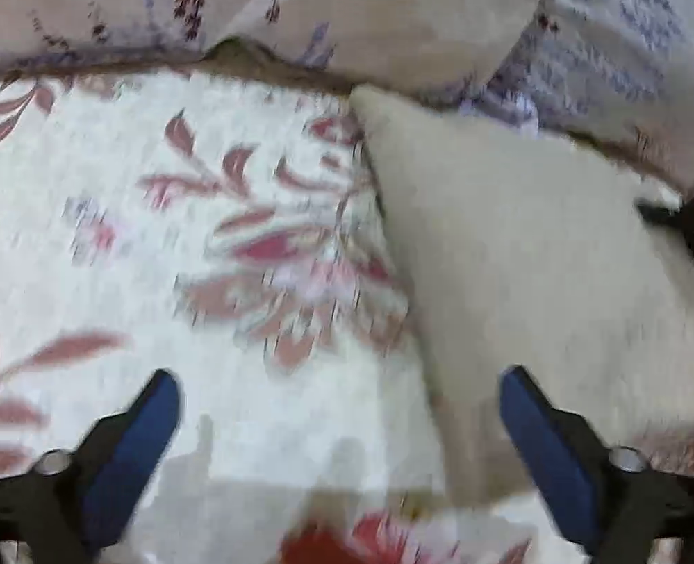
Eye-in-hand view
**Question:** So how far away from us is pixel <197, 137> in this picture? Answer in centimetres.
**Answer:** 21.8cm

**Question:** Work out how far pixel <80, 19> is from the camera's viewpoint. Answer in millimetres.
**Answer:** 191mm

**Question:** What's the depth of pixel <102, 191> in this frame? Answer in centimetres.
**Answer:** 18.5cm

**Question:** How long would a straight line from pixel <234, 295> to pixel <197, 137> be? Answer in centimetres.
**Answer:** 9.9cm

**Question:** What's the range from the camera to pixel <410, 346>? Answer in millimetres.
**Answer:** 197mm

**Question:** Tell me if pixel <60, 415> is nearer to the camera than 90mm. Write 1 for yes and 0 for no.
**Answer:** 0

